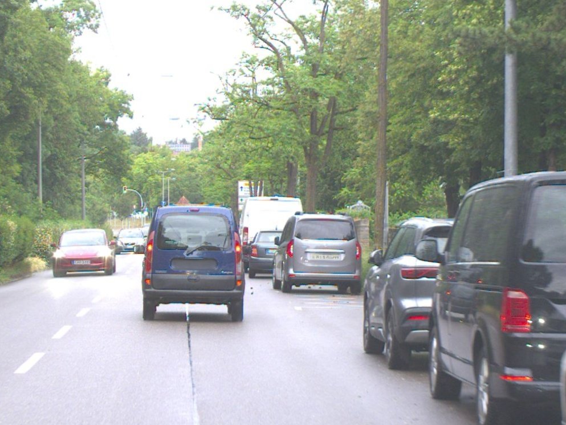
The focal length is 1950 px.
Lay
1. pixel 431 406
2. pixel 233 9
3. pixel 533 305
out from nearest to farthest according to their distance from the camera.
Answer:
pixel 533 305 → pixel 431 406 → pixel 233 9

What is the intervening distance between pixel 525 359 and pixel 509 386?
30 cm

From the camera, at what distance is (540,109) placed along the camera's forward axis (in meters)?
50.4

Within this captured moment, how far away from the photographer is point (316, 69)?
75902 millimetres

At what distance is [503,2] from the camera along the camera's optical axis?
48237 millimetres

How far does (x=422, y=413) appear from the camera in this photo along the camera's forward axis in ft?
52.3

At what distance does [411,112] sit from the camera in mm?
64153

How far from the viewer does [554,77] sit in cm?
4821

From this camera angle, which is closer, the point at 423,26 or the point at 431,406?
the point at 431,406

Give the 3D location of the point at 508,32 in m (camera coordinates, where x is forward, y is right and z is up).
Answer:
(43.76, 5.01, 3.96)

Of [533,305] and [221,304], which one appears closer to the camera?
[533,305]

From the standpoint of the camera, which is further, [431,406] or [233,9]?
[233,9]

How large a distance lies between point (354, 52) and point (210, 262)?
4925 cm

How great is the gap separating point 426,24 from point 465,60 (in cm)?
1210

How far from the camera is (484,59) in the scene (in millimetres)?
48450

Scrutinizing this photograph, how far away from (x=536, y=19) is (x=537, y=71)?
5806mm

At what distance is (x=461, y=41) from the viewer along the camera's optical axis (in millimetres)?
52354

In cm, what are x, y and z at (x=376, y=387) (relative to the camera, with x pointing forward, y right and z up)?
(1846, 88, -164)

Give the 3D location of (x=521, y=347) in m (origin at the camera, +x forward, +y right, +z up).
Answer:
(13.86, 1.68, -0.94)

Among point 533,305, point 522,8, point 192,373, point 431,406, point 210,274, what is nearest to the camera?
point 533,305

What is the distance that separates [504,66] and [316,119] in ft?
95.7

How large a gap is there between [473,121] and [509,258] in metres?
35.4

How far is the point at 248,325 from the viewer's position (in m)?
29.0
